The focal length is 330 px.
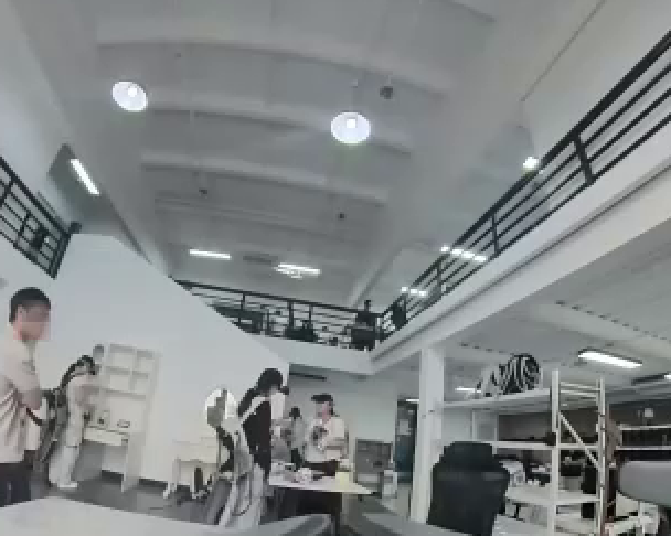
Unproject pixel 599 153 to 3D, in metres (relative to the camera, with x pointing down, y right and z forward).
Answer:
(-1.041, 2.127, 2.354)

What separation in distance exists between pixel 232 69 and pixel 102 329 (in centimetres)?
437.2

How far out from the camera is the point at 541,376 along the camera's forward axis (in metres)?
2.568

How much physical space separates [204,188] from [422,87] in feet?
15.945

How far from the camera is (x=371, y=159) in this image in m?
6.341

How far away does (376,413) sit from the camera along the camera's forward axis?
20.874 ft

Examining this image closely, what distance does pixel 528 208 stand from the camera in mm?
3531

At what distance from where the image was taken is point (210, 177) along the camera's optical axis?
7.041 meters

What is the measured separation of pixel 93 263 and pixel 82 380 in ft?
7.204

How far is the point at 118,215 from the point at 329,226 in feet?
16.251

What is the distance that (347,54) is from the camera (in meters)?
4.607

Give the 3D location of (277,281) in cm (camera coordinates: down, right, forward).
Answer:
(37.4, -176.7, 1004.1)

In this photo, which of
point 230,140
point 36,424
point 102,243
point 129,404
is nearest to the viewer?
point 36,424

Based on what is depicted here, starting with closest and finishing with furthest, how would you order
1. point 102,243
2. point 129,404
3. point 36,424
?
point 36,424, point 129,404, point 102,243

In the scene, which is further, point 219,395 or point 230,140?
point 230,140

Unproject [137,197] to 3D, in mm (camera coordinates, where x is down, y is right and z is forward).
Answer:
(-1736, -4374, 6959)

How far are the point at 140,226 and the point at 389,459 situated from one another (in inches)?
301.72

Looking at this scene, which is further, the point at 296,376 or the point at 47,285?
the point at 296,376

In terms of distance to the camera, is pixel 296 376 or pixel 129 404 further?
pixel 296 376

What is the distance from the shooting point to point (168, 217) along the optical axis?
818.3 cm

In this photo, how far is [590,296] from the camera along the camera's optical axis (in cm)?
298.5

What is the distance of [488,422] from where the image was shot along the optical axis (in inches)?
293.31

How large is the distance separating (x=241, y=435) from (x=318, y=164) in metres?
5.567
